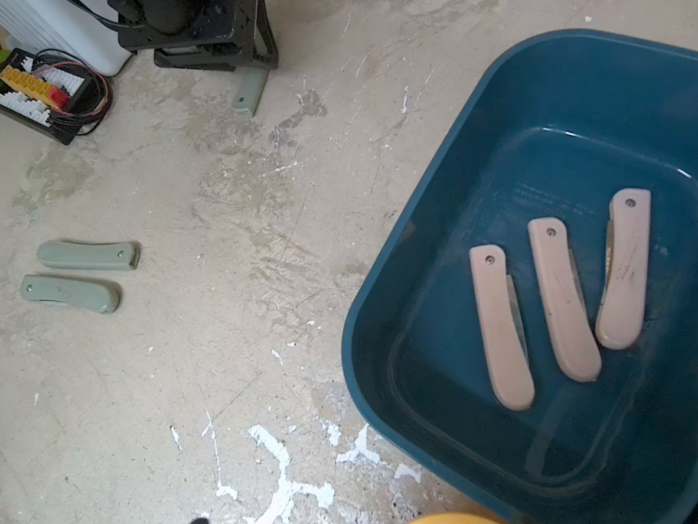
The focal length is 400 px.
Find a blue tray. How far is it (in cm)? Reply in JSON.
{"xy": [590, 115], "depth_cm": 26.1}
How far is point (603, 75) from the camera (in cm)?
23.8
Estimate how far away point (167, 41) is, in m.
0.286
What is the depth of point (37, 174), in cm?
39.6
